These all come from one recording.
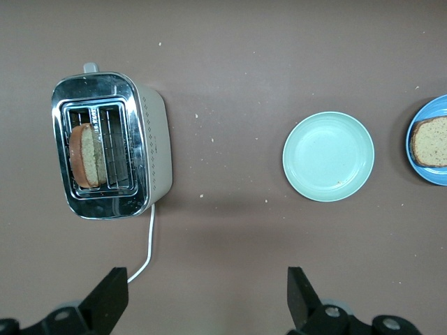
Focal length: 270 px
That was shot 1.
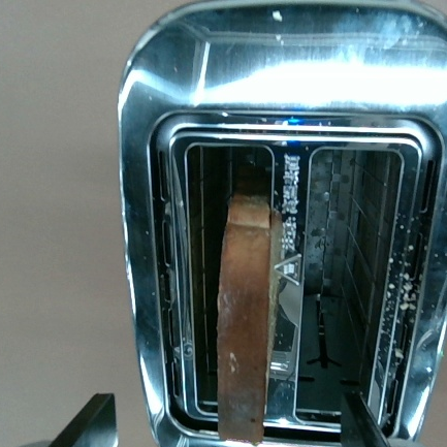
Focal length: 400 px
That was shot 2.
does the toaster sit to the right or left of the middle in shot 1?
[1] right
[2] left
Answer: [2] left
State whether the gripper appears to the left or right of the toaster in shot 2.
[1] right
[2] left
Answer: [2] left
